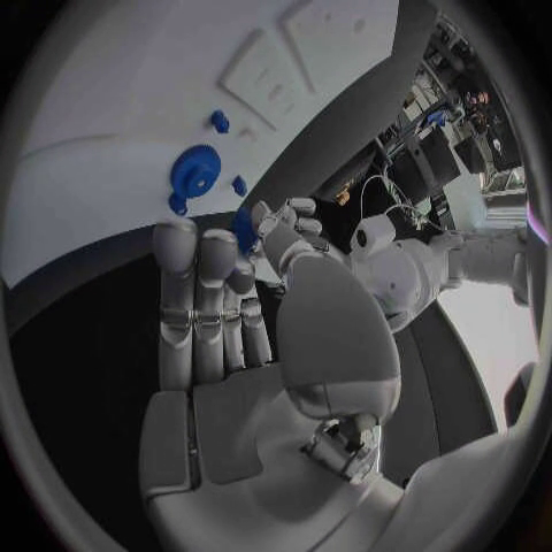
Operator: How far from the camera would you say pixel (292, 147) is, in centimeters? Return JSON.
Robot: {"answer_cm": 24.7}
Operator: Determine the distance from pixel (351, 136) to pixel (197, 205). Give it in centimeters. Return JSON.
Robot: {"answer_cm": 41.4}
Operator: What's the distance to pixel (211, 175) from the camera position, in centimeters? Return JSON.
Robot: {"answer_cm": 15.4}
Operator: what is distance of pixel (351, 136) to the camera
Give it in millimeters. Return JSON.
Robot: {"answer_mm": 326}
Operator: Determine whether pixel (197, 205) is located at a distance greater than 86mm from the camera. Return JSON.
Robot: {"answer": true}
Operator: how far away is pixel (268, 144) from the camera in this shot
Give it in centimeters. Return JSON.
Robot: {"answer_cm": 20.0}
